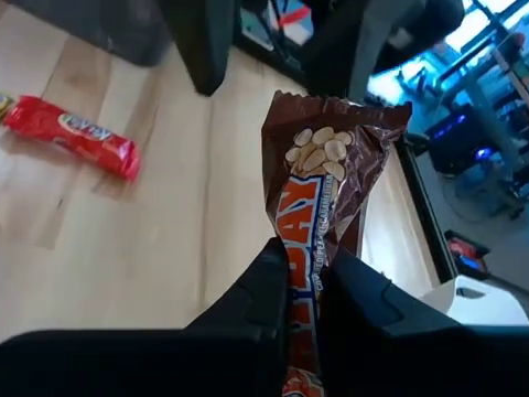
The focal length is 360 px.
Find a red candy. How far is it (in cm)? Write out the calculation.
Pixel: (36, 119)
Edges: (69, 149), (82, 118)
Size in the image = sqrt((82 - 69)^2 + (149 - 118)^2) = 34 px
Actual size ≈ 2.3 cm
Distance = focal length * actual size / size in the image = 360 * 2.3 / 34 = 24.4 cm
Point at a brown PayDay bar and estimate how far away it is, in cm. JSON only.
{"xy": [327, 137], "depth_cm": 9.7}
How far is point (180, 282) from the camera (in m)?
0.26
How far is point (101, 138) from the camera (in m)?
0.25
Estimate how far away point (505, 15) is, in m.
3.36
